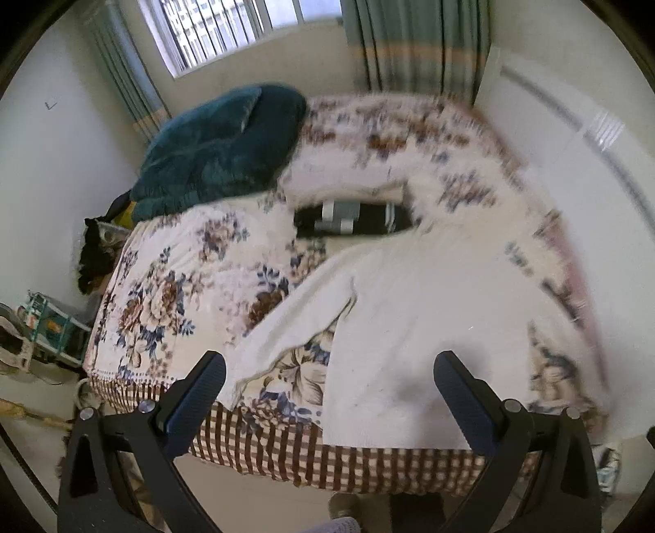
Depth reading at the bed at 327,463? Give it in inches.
Roughly 15.8 inches.
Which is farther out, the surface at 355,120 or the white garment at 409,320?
The surface at 355,120.
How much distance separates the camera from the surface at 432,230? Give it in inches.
Roughly 25.9 inches.
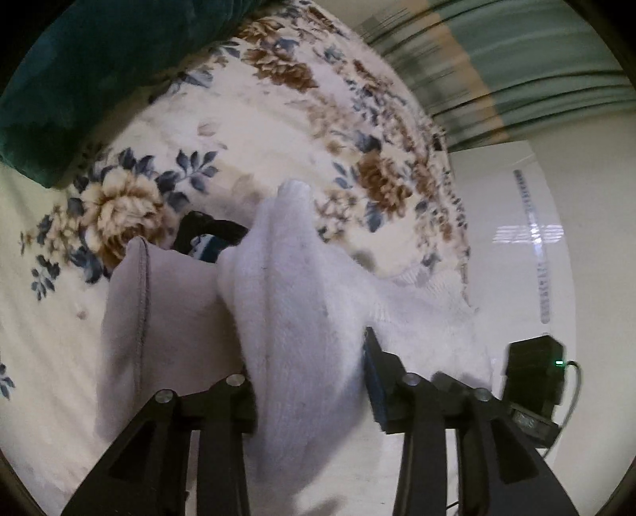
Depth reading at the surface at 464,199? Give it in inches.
Roughly 36.2 inches.
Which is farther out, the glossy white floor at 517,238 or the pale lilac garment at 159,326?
The glossy white floor.
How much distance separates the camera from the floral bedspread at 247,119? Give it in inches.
Roughly 10.5 inches.
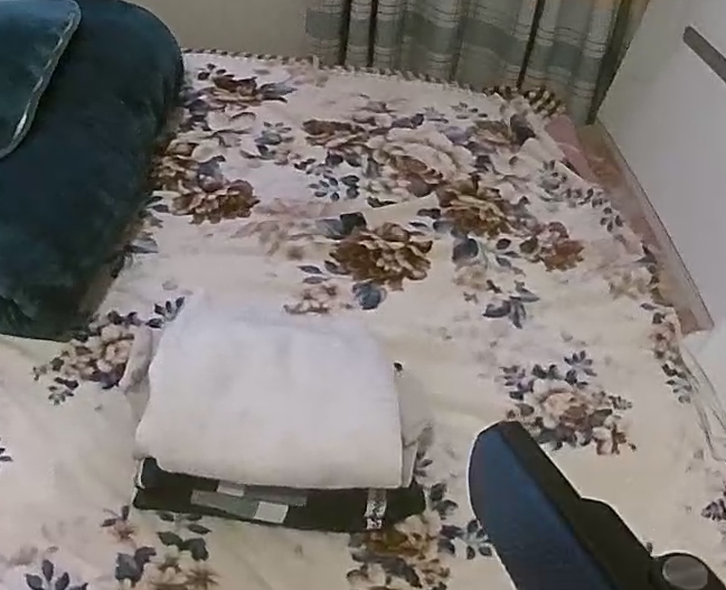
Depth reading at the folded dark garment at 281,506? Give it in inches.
Roughly 27.2 inches.
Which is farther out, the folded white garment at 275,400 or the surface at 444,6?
The surface at 444,6.
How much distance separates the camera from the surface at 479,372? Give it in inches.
Roughly 36.1 inches.
